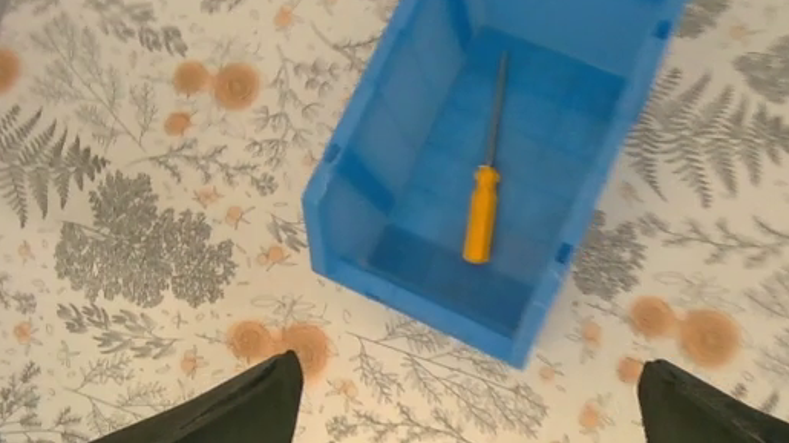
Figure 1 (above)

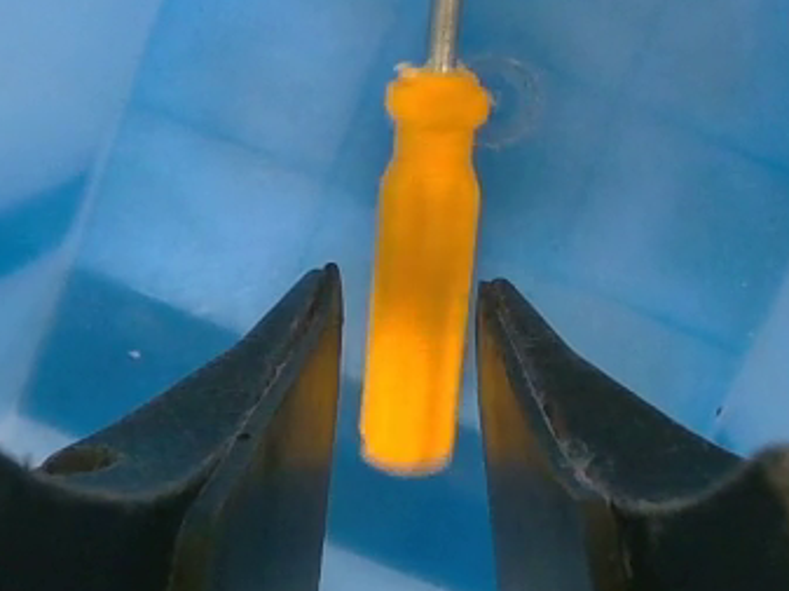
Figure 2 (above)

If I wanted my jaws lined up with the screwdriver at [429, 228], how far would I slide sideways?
Right by 0.4 cm
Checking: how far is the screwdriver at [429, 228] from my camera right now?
14.7 cm
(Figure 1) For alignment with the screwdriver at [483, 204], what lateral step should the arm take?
Right by 0.6 cm
